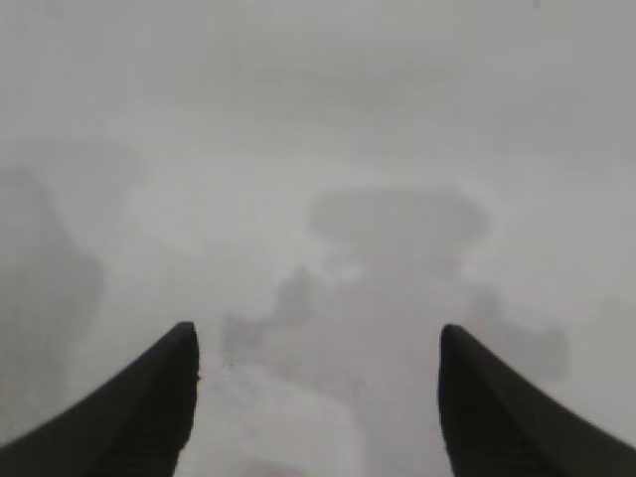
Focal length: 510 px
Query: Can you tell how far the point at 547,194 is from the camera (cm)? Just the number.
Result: 25.7
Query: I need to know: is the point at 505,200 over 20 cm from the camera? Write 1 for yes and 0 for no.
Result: 1
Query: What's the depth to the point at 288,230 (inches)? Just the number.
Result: 10.9
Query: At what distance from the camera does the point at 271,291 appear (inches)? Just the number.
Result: 10.8
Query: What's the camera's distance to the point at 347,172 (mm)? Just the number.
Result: 275
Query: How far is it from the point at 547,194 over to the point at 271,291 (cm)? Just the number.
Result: 15.0
